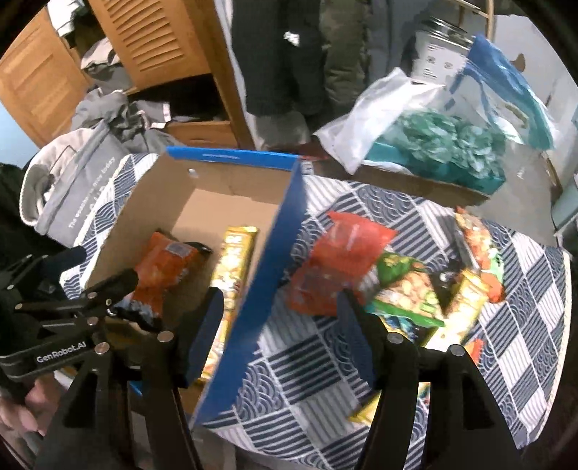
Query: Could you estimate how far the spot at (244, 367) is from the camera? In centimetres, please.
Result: around 23.9 centimetres
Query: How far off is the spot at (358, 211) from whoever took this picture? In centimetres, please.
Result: around 32.0 centimetres
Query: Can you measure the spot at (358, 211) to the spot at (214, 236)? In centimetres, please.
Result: around 22.3 centimetres
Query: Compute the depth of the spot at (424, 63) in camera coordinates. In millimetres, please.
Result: around 402 millimetres
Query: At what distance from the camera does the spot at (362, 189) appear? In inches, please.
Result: around 13.0 inches
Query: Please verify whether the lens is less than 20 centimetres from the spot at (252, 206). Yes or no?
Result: no
